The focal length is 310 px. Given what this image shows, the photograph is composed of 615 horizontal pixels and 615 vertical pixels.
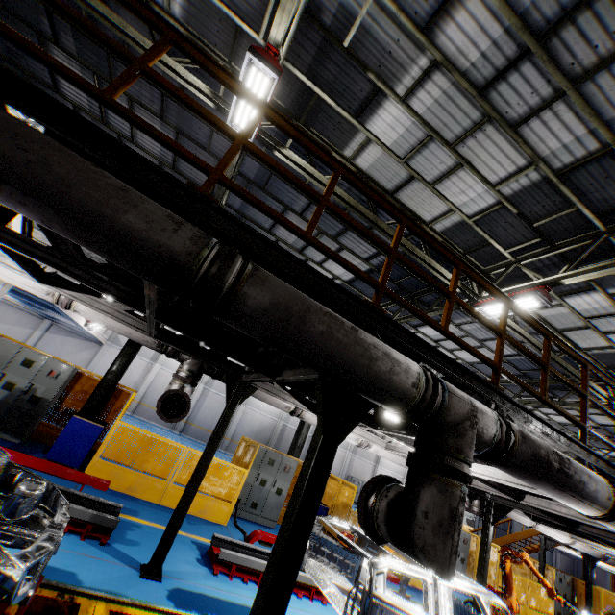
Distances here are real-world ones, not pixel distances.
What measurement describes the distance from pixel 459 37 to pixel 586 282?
23.0ft

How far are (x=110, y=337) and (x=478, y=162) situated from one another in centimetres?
2638

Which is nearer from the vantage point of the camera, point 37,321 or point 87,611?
point 87,611

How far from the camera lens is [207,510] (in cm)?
869

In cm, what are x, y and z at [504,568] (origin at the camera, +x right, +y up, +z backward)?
(596, -787, -928)

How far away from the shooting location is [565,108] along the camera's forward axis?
5227 millimetres

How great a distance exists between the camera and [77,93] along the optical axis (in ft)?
30.4

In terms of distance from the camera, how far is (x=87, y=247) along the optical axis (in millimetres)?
1923

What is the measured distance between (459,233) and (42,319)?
1086 inches

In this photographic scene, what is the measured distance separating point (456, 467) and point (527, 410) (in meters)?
2.15

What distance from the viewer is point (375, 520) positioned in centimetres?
283

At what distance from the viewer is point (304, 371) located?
3.97m

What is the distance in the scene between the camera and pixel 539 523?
9.17 metres

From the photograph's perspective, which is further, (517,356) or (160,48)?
(517,356)

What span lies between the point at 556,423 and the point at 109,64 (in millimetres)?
24715

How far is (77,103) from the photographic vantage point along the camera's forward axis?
9.62m

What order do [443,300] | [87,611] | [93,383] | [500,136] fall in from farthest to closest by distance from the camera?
[443,300] → [93,383] → [500,136] → [87,611]

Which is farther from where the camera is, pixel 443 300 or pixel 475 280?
pixel 443 300

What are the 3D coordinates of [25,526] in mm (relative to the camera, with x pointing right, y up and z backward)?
(-3242, -2513, -3535)

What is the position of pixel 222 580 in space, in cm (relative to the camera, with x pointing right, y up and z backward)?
(-161, -517, -582)

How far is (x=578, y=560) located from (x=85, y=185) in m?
65.8

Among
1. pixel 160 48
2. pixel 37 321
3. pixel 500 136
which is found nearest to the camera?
pixel 160 48

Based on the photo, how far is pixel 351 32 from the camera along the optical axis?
5375mm
